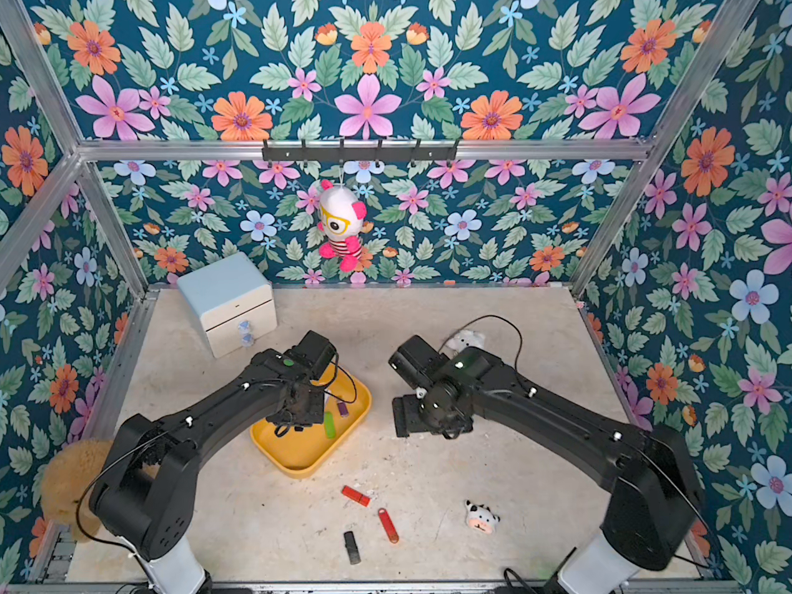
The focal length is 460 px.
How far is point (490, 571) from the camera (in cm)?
79.6
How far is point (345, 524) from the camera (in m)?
0.847
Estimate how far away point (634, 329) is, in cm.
104.0
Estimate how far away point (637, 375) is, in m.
1.041
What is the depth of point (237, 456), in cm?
93.5
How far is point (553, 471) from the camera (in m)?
0.915
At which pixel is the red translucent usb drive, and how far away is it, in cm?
(389, 526), 84.4 cm
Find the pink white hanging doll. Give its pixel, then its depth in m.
(343, 223), 0.990 m
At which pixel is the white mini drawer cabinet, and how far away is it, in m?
(225, 292), 1.002 m
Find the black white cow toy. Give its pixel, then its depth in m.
(481, 517), 0.829 m
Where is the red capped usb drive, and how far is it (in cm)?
(365, 501), 87.2 cm
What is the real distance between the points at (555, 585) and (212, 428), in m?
0.544
